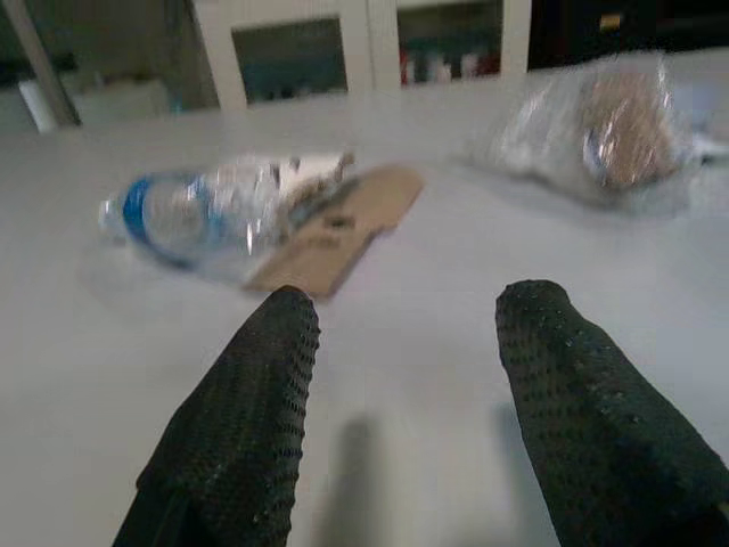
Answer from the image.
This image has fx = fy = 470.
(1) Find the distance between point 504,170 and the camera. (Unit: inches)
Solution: 12.8 in
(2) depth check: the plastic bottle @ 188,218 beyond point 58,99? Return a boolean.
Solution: false
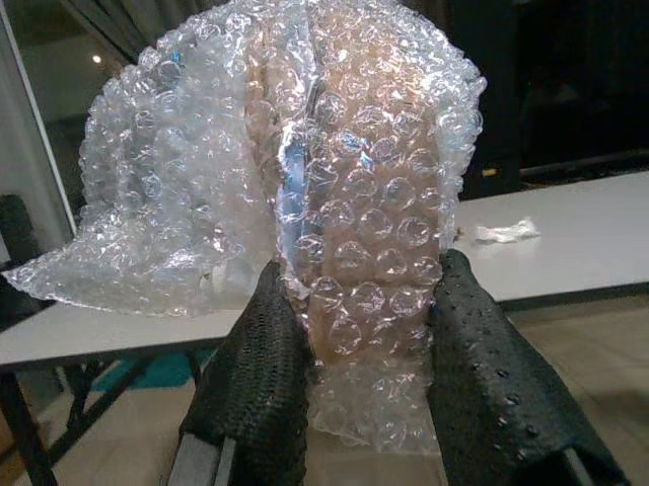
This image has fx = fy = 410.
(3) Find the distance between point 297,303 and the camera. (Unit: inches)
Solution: 3.0 in
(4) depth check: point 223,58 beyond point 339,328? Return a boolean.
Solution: true
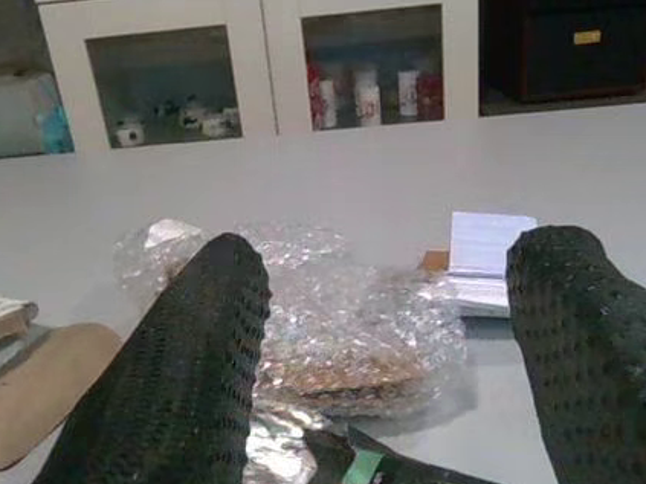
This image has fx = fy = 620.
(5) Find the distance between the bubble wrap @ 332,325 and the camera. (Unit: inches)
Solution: 9.6 in
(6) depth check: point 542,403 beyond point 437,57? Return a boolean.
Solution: false
